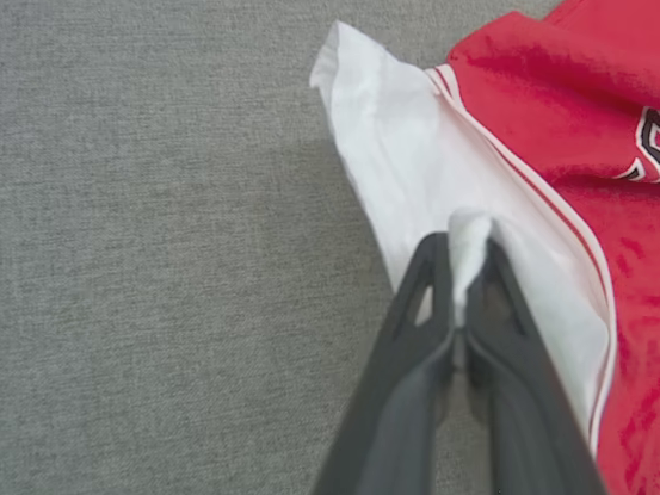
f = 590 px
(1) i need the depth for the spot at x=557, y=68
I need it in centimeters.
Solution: The distance from the camera to the spot at x=557, y=68 is 22.1 cm.
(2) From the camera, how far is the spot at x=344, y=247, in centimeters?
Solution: In this image, the depth of the spot at x=344, y=247 is roughly 21.2 cm.
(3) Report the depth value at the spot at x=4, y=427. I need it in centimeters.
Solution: The z-distance from the camera to the spot at x=4, y=427 is 18.7 cm.
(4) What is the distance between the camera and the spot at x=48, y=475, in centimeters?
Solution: The spot at x=48, y=475 sits 18.5 cm from the camera.
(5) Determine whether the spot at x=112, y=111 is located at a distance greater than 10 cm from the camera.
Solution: yes
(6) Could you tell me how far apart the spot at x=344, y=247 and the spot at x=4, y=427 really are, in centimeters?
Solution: The straight-line distance between the spot at x=344, y=247 and the spot at x=4, y=427 is 11.4 cm.
